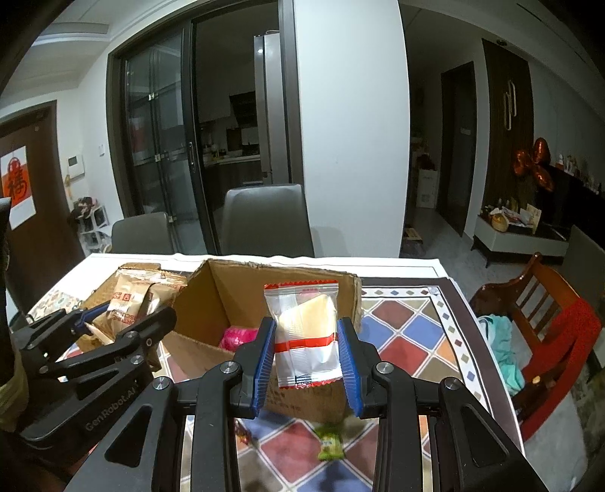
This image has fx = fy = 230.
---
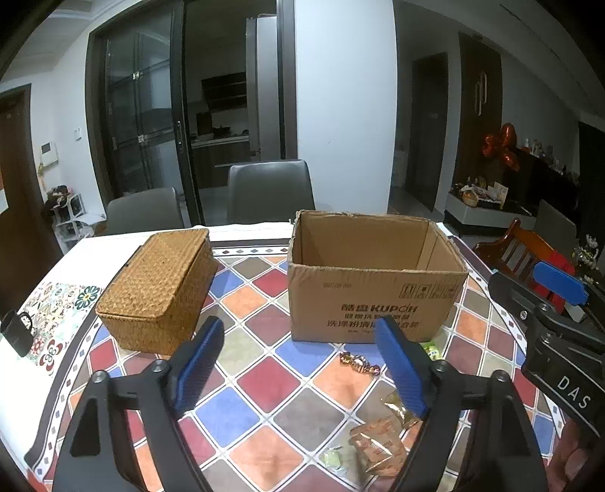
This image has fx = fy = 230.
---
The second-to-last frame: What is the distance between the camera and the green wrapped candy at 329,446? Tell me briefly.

Looks like 0.22 meters.

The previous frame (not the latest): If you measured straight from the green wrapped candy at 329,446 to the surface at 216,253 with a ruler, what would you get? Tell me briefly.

Around 1.72 meters, point to point.

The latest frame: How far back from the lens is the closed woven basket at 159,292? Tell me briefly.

0.30 meters.

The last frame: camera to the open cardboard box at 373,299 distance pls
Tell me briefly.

It's roughly 0.27 meters from the lens.

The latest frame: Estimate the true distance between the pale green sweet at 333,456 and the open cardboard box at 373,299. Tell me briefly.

Best guess: 0.20 meters.

